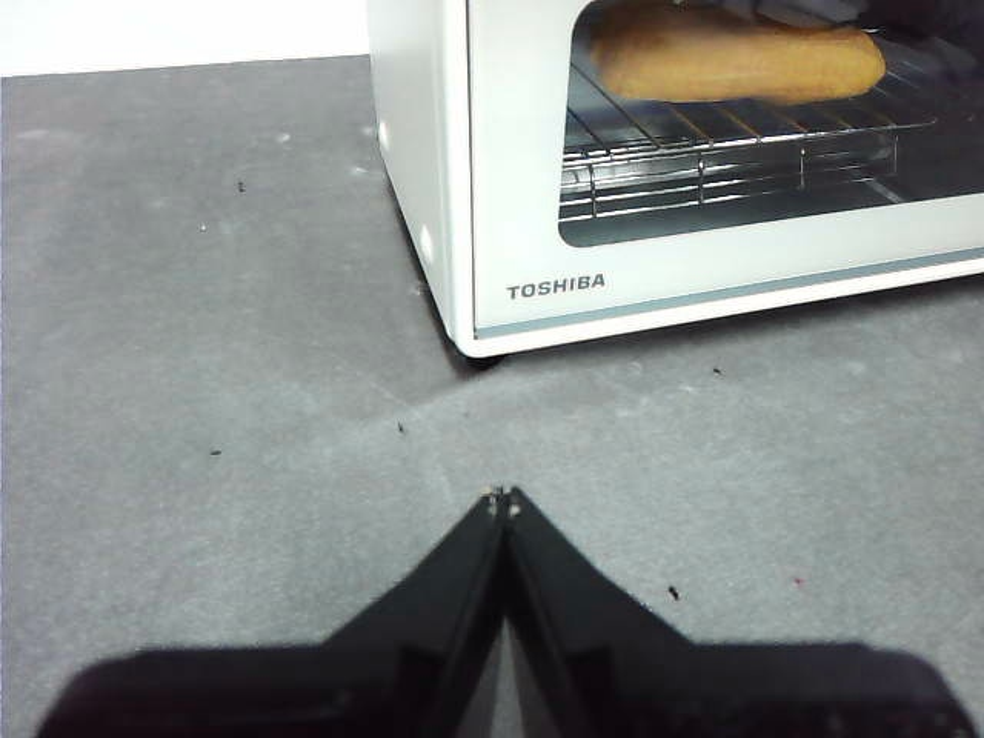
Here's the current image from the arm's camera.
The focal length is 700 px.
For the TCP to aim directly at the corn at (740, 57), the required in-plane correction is 10 centimeters right and 9 centimeters up.
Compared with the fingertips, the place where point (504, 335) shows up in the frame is higher.
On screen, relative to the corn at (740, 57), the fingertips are lower.
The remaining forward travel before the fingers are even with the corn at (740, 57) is 21 centimeters.
